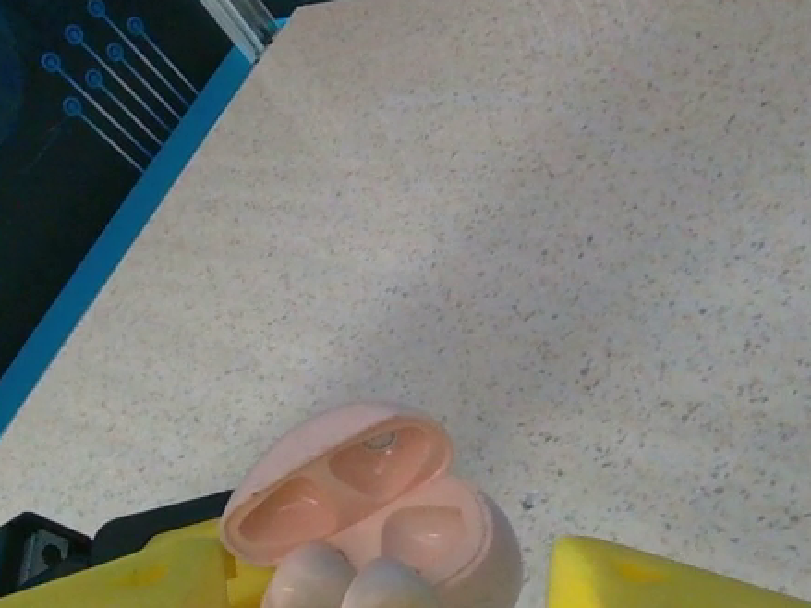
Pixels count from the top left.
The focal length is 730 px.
Query: Report fingertip-to-case at (x=473, y=564) range.
Options: 16 mm | 8 mm | 32 mm
Result: 32 mm
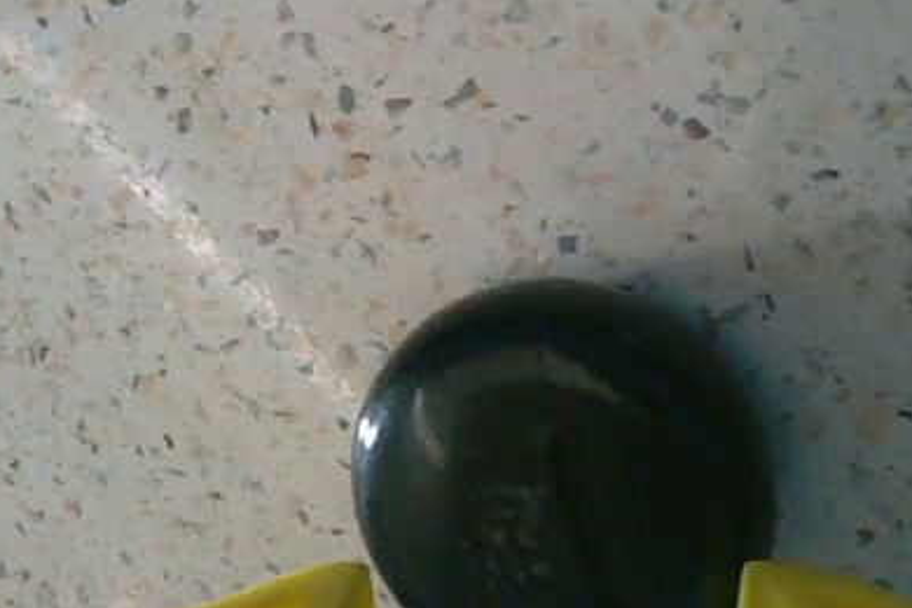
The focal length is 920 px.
Query: Report fingertip-to-black case at (x=562, y=485) range. Measure in mm.
Result: 12 mm.
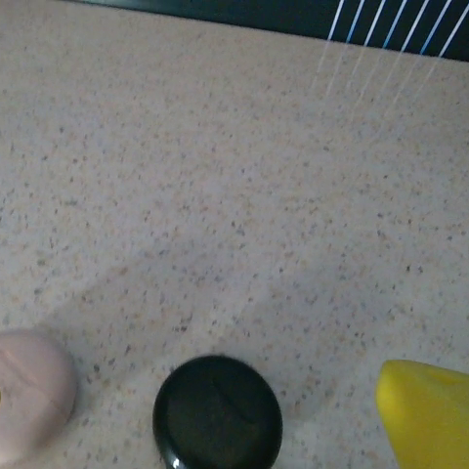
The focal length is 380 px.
Query: Report fingertip-to-round black charging case at (x=218, y=415) range.
Options: 27 mm | 56 mm | 115 mm | 13 mm
Result: 56 mm
